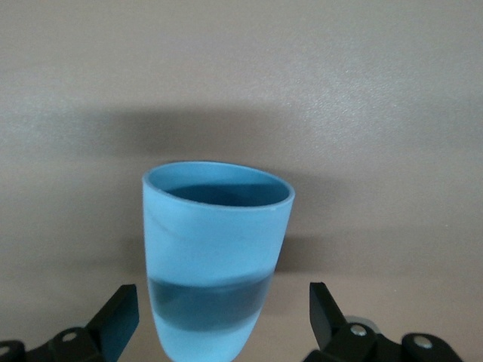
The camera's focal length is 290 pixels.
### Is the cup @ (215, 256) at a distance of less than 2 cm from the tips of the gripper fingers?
no

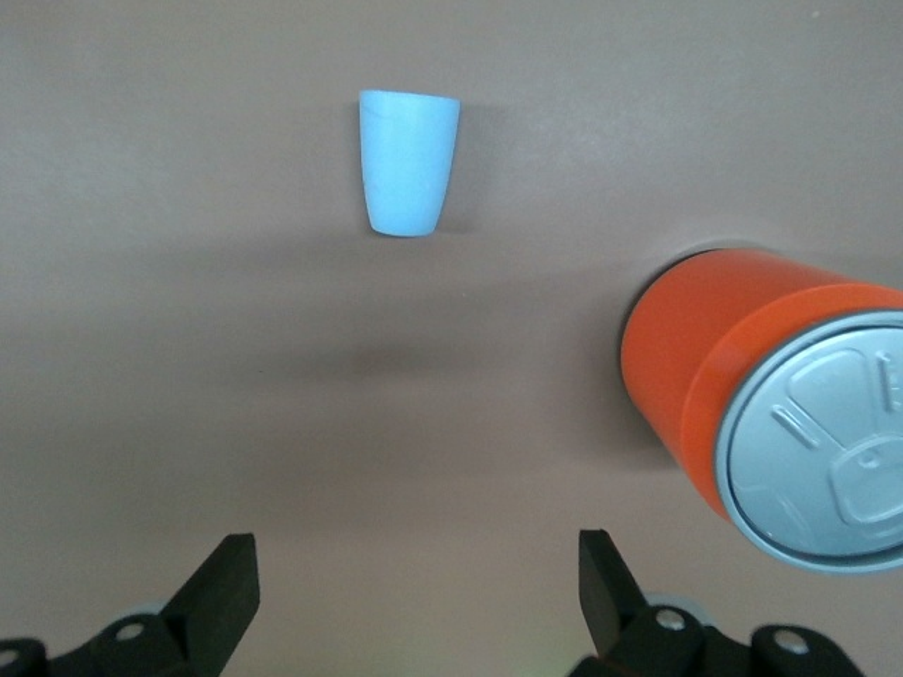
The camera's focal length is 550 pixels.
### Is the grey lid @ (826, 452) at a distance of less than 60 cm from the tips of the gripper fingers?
yes

